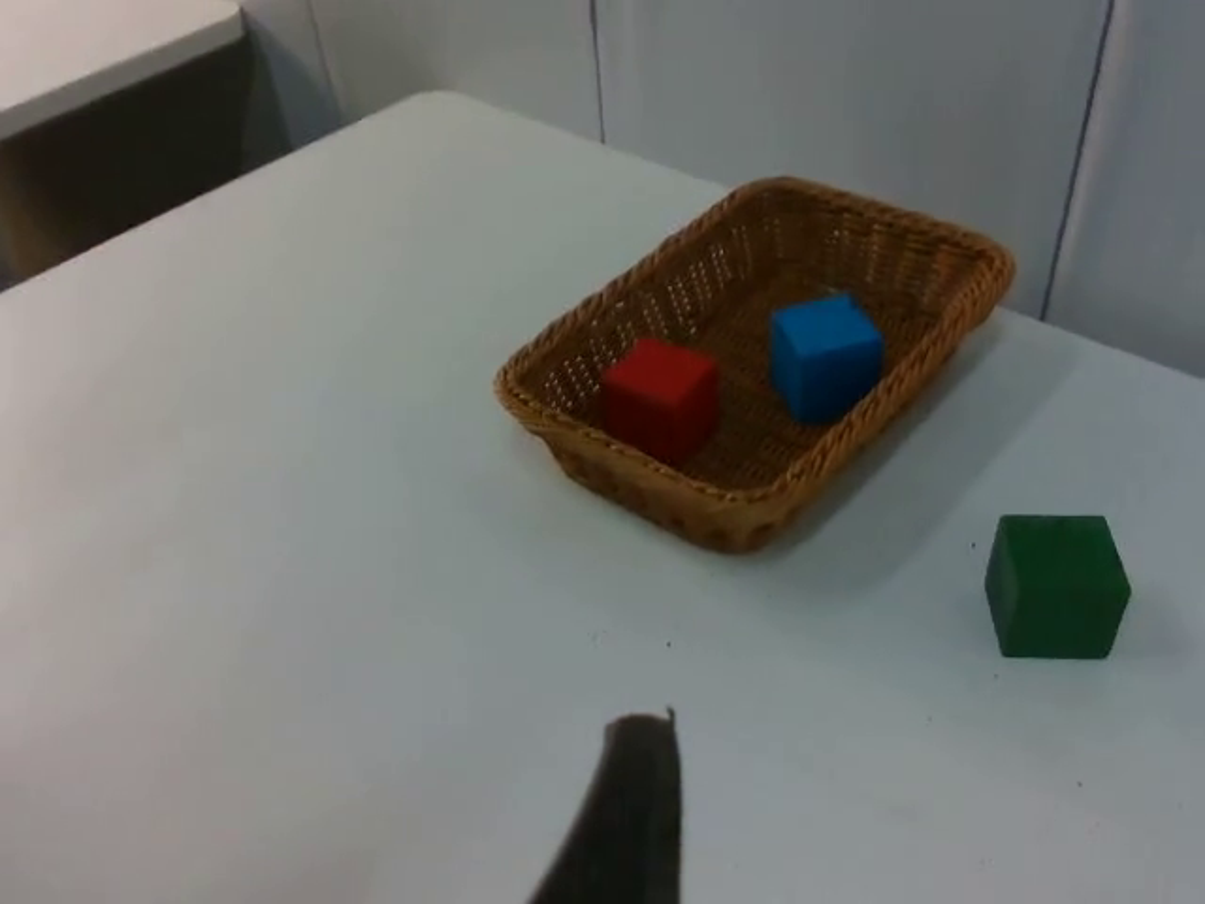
1. Planning a pinch grasp on the green cube located at [1057, 575]: how wide is it?
2.7 inches
2. Could you estimate how far the basket is from the camera?
31.0 inches
3. Depth-wise, the green cube located at [1057, 575] or the blue cube located at [825, 347]: which comes first?
The green cube
